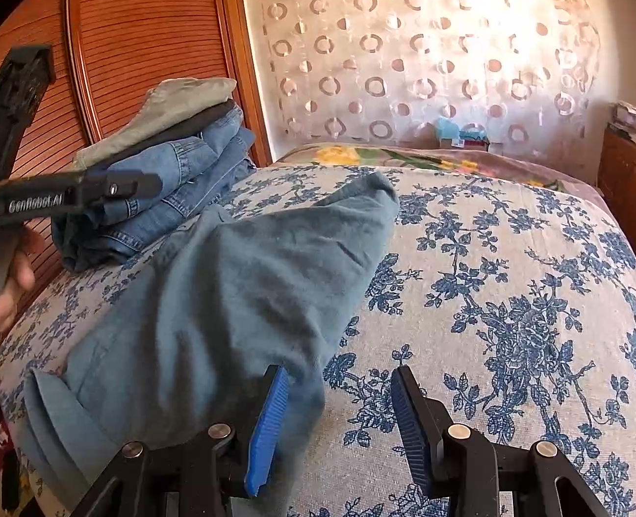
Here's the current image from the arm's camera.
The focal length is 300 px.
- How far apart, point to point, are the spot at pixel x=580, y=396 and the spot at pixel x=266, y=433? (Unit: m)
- 0.156 m
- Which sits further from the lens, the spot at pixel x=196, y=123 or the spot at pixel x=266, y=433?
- The spot at pixel x=196, y=123
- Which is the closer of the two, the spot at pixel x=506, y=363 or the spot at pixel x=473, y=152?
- The spot at pixel x=506, y=363
